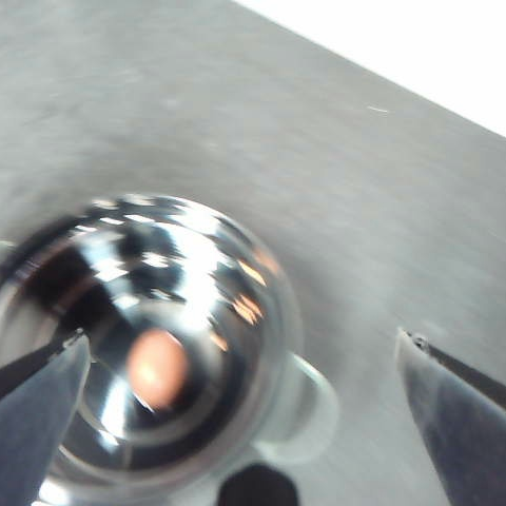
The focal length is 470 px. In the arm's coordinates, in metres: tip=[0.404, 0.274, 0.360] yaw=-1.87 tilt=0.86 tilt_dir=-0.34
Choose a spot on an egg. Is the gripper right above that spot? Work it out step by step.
Egg: at (157, 357)
Where the gripper would land: (231, 437)
Offset right in the image ≈ -0.068 m
Offset up in the image ≈ 0.081 m
Image right, in the arm's axes = (cos(yaw), sin(yaw)) = (cos(-1.87), sin(-1.87)) = (-0.295, -0.956)
Image up, in the arm's axes = (-sin(yaw), cos(yaw)) = (0.956, -0.295)
Move = offset right · image right + offset up · image up = -0.068 · (-0.295, -0.956) + 0.081 · (0.956, -0.295) = (0.097, 0.041) m
Target = tip + move = (0.404, 0.274) + (0.097, 0.041) = (0.501, 0.315) m
Length of the move = √(0.097² + 0.041²) = 0.105 m
Lined up (within 0.02 m)? 0.105 ≥ 0.02, so no
